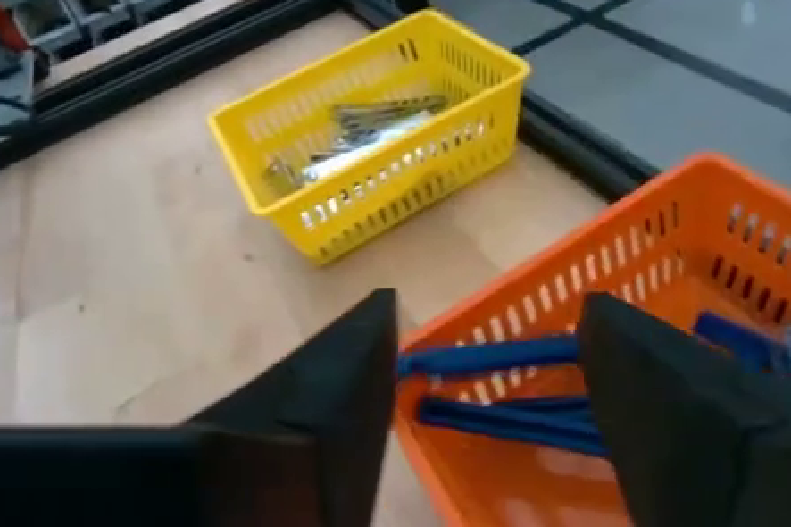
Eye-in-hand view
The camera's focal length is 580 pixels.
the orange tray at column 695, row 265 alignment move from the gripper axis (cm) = right 9.7, down 4.7
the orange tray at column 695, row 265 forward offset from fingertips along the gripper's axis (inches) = 4.5
